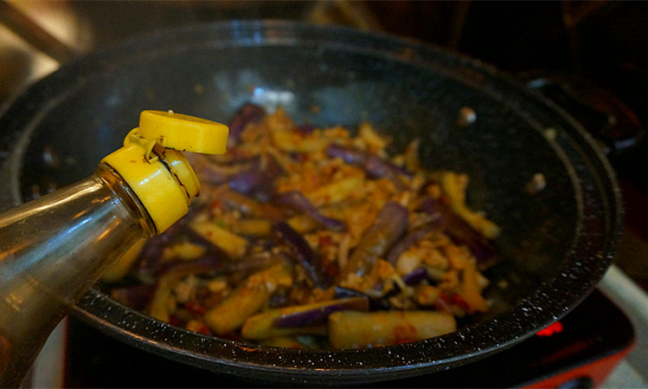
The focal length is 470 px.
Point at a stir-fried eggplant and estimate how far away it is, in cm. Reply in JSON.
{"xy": [316, 243], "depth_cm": 29.7}
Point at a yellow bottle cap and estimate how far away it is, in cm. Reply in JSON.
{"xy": [166, 161], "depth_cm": 15.3}
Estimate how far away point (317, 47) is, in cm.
37.2
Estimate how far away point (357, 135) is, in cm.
39.6
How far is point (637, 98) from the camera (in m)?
0.323
